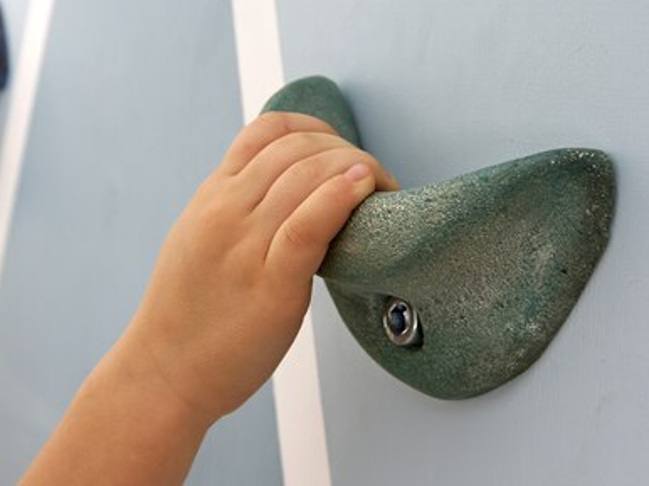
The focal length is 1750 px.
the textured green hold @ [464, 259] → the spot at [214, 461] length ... 20 centimetres.
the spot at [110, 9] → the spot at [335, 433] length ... 27 centimetres.
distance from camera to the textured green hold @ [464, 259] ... 67 centimetres.
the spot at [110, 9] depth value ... 90 centimetres.
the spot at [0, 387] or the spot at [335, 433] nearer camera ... The spot at [335, 433].
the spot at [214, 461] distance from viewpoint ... 81 centimetres.
